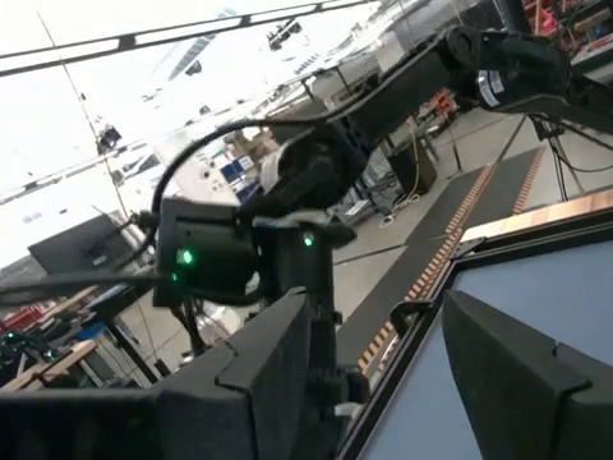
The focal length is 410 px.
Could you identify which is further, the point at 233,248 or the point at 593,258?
the point at 593,258

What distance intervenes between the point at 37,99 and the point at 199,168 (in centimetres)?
146.9

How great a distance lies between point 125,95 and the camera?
13.876 feet

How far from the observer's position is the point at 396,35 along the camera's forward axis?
14.883 feet

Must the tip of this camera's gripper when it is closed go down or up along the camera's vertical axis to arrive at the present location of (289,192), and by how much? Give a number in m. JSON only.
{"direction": "up", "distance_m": 0.050}

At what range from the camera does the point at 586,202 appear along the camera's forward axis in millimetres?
708

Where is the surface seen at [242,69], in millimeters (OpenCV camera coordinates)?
(-706, -1777, 4667)

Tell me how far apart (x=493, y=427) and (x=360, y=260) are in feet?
11.203

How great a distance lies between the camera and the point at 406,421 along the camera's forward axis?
53.1 centimetres

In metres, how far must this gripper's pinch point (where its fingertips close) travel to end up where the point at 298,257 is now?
0.206

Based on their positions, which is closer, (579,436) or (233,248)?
(579,436)

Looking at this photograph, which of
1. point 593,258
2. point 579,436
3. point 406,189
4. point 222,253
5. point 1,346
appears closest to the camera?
point 579,436

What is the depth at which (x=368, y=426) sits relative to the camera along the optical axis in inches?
21.81

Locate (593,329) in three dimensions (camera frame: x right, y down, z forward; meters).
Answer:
(0.357, 0.123, 0.482)

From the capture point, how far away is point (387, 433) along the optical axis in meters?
0.530

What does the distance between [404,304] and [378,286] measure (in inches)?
81.10

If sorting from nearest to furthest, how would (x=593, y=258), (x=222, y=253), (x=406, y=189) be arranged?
(x=222, y=253), (x=593, y=258), (x=406, y=189)

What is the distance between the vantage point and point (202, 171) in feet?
14.430

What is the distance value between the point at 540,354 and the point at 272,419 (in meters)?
0.047

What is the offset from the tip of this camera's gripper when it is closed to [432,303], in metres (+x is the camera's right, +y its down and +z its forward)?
(0.204, 0.110, 0.608)

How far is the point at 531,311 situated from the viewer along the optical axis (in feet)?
1.903

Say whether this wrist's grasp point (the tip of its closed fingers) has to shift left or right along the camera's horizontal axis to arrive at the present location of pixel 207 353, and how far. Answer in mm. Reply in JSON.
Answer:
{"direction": "left", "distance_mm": 36}

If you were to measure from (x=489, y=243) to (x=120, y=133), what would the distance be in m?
4.169

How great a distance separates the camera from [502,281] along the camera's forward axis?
2.274 ft

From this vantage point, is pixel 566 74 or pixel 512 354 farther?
pixel 566 74

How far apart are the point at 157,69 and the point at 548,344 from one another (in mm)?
4859

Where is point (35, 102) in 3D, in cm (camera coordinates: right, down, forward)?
(-235.4, -110.6, 378.7)
